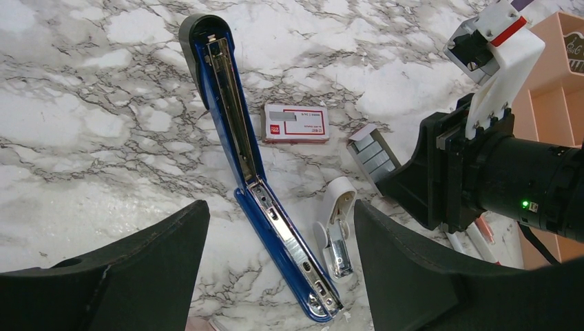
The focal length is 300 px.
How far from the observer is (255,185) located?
10.40 inches

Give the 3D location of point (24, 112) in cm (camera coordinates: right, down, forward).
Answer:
(-22.7, -4.7, 24.8)

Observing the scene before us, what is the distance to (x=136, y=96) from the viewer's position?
0.277 metres

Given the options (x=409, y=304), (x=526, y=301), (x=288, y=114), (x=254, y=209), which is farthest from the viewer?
(x=288, y=114)

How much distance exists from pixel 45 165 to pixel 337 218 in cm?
25.7

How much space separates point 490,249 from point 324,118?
266 mm

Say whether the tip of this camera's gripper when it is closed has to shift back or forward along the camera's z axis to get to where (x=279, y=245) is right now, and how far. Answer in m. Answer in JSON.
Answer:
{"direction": "forward", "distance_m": 0.124}

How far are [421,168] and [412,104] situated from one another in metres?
0.152

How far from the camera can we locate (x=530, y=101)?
37.9 centimetres

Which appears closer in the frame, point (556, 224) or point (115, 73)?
point (556, 224)

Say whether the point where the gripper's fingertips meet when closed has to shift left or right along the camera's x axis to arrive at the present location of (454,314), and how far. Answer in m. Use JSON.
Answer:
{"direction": "right", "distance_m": 0.039}

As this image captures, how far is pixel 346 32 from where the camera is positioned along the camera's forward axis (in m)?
0.367

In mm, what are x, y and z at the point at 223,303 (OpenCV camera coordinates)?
(-63, 119, 264)

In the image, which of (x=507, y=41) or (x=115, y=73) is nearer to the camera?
(x=507, y=41)

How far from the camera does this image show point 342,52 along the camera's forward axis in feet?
1.177

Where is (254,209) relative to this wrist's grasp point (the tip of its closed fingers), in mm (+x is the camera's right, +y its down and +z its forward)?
(-30, 18, 125)

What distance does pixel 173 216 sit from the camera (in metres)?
0.119

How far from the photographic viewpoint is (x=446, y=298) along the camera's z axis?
61 millimetres

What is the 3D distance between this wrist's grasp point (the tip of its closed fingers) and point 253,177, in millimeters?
115

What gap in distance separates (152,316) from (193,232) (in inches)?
1.61

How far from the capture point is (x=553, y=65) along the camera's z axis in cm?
35.6

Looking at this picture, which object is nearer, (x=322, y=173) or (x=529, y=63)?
(x=529, y=63)

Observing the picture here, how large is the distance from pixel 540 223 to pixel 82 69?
0.379 m

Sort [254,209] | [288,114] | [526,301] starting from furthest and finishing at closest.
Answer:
[288,114] → [254,209] → [526,301]

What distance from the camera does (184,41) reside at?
17.6 cm

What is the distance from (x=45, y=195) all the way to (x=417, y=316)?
11.32 inches

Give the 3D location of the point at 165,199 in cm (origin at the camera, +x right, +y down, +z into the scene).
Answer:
(-11.6, 2.7, 26.7)
